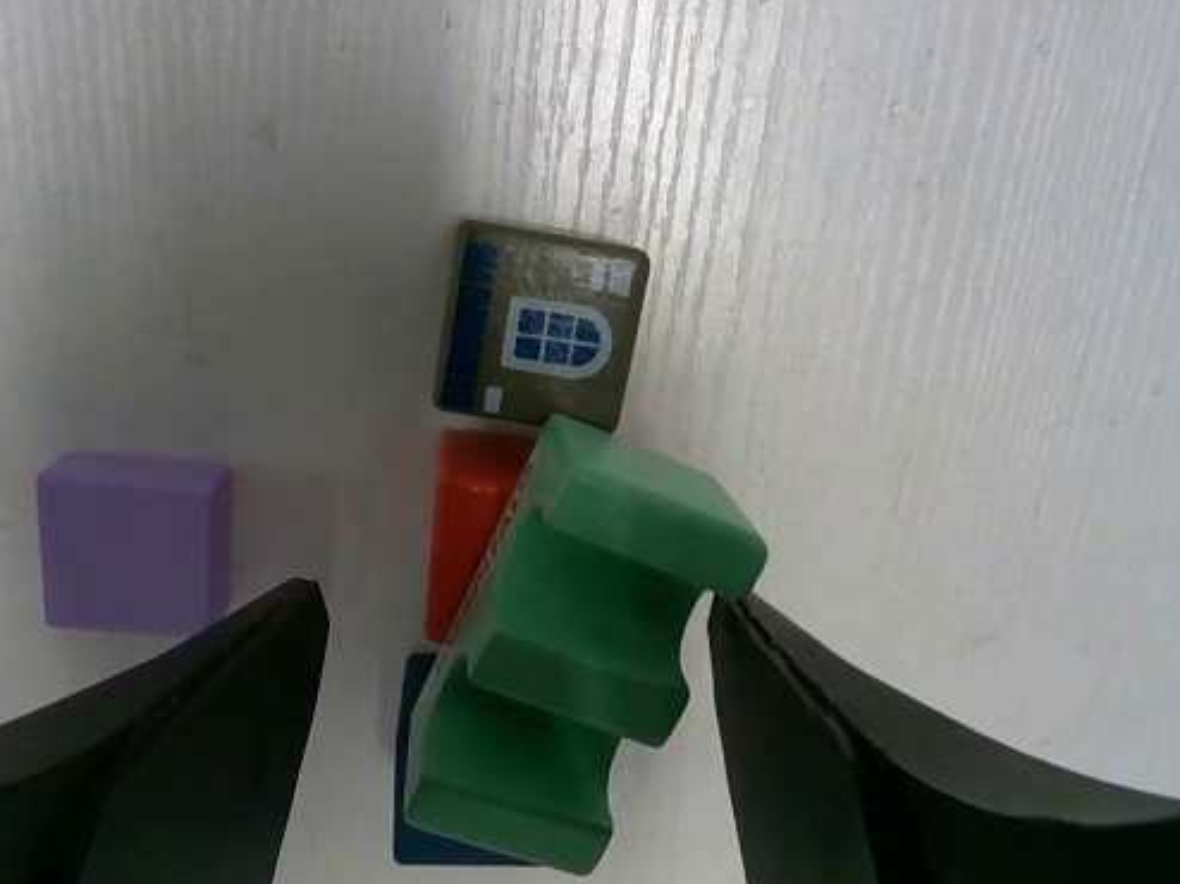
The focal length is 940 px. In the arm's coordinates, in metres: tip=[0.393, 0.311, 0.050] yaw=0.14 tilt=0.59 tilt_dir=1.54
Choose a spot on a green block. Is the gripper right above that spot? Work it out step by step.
Green block: at (562, 660)
Going straight down, the gripper lands at: (515, 605)
Error right in the image ≈ 0.005 m
Error up in the image ≈ 0.002 m
Image right, in the arm's axes = (cos(yaw), sin(yaw)) = (cos(0.14), sin(0.14)) = (0.990, 0.140)
Image up, in the arm's axes = (-sin(yaw), cos(yaw)) = (-0.140, 0.990)
Move = error right · image right + error up · image up = 0.005 · (0.990, 0.140) + 0.002 · (-0.140, 0.990) = (0.005, 0.003) m
Target = tip + move = (0.393, 0.311) + (0.005, 0.003) = (0.398, 0.314) m
Length of the move = √(0.005² + 0.003²) = 0.006 m
Lined up (within 0.02 m)? 0.006 < 0.02, so yes
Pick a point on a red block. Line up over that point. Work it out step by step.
Red block: at (483, 464)
Going straight down, the gripper lands at: (515, 605)
Error right in the image ≈ -0.003 m
Error up in the image ≈ 0.020 m
Image right, in the arm's axes = (cos(yaw), sin(yaw)) = (cos(0.14), sin(0.14)) = (0.990, 0.140)
Image up, in the arm's axes = (-sin(yaw), cos(yaw)) = (-0.140, 0.990)
Move = error right · image right + error up · image up = -0.003 · (0.990, 0.140) + 0.020 · (-0.140, 0.990) = (-0.006, 0.019) m
Target = tip + move = (0.393, 0.311) + (-0.006, 0.019) = (0.387, 0.330) m
Length of the move = √((-0.006)² + 0.019²) = 0.01992 m
Lined up before moving (within 0.02 m)? 0.01992 < 0.02, so yes
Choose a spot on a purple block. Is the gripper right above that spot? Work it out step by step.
Purple block: at (132, 524)
Going straight down, the gripper lands at: (515, 605)
Error right in the image ≈ -0.065 m
Error up in the image ≈ 0.007 m
Image right, in the arm's axes = (cos(yaw), sin(yaw)) = (cos(0.14), sin(0.14)) = (0.990, 0.140)
Image up, in the arm's axes = (-sin(yaw), cos(yaw)) = (-0.140, 0.990)
Move = error right · image right + error up · image up = -0.065 · (0.990, 0.140) + 0.007 · (-0.140, 0.990) = (-0.065, -0.002) m
Target = tip + move = (0.393, 0.311) + (-0.065, -0.002) = (0.328, 0.309) m
Length of the move = √((-0.065)² + (-0.002)²) = 0.065 m
Lined up (within 0.02 m)? 0.065 ≥ 0.02, so no
